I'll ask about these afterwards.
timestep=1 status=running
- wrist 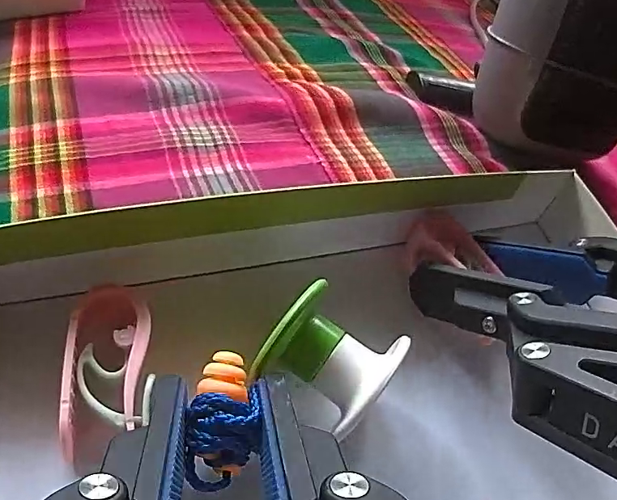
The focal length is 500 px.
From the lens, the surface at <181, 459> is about 3.6 inches away.
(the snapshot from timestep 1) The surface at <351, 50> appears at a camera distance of 11.6 inches.
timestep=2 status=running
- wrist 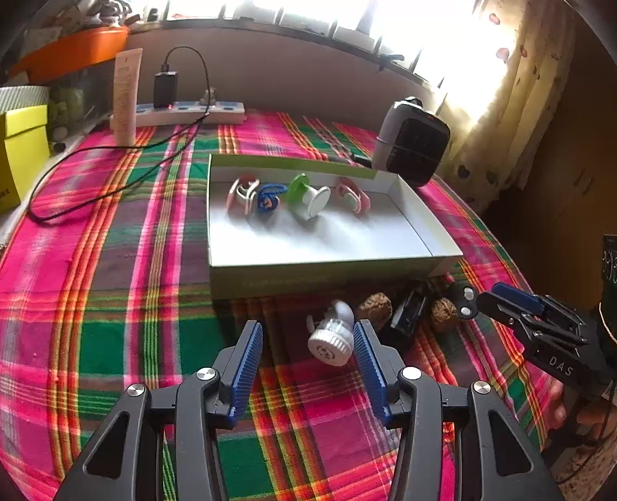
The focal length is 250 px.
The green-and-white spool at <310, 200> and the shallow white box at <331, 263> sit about 3.4 inches from each other.
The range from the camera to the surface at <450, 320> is 7.0 inches.
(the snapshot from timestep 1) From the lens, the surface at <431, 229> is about 6.9 inches away.
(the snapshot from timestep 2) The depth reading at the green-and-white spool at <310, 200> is 8.9 inches.
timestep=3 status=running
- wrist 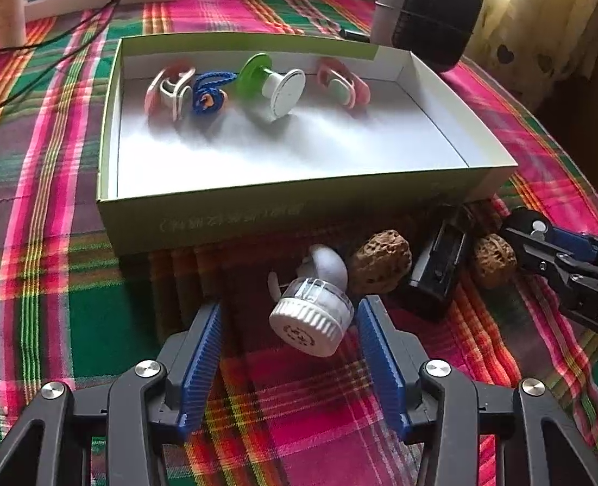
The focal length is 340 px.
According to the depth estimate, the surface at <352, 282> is 5.3 inches from the camera.
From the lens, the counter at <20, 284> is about 4.2 inches away.
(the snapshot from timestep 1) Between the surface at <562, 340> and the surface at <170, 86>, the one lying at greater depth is the surface at <170, 86>.
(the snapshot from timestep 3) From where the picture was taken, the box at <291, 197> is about 5.3 inches away.
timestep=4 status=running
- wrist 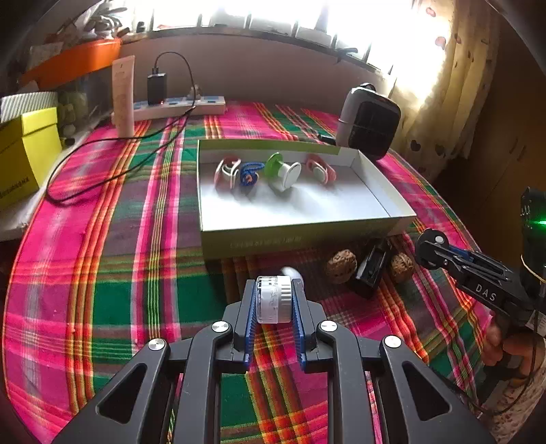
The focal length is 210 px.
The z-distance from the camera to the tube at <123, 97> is 8.6 inches.
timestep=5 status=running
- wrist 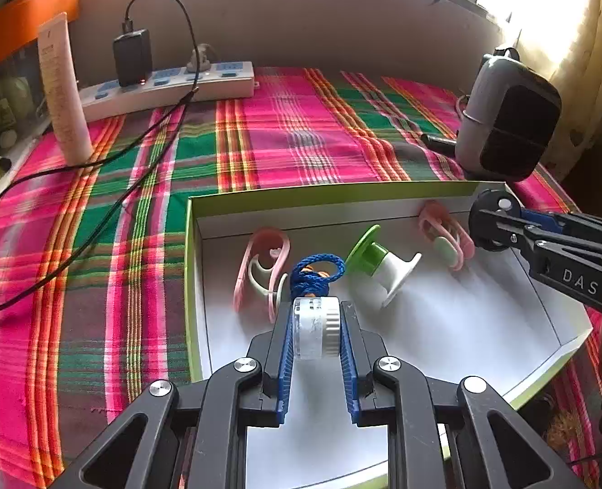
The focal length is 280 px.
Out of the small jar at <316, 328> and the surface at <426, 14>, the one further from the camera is the surface at <426, 14>.
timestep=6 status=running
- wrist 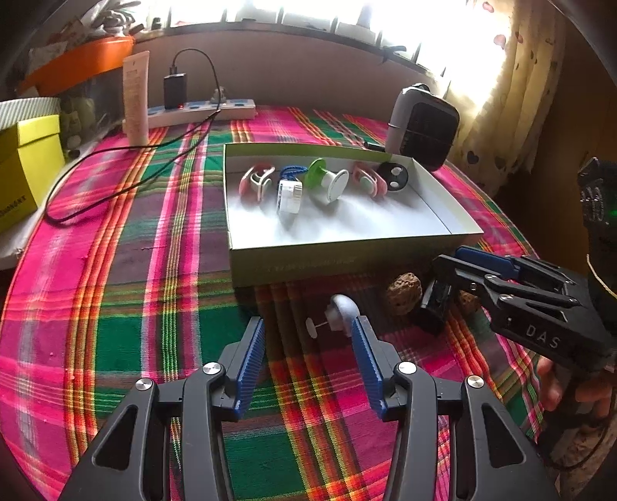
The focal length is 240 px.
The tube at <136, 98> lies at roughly 7.7 inches from the camera.
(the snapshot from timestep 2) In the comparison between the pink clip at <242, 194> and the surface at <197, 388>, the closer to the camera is the surface at <197, 388>.
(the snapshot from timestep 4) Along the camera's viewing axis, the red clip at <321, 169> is 10.3 inches out.
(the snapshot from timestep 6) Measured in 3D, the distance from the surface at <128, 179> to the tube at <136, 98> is 5.0 inches.
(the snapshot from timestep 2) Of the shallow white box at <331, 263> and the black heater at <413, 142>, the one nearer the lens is the shallow white box.
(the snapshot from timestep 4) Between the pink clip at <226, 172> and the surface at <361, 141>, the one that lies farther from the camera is the surface at <361, 141>.
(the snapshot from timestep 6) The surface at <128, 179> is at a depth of 7.9 inches.
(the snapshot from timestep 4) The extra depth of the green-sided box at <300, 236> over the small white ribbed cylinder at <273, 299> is 2.6 inches.
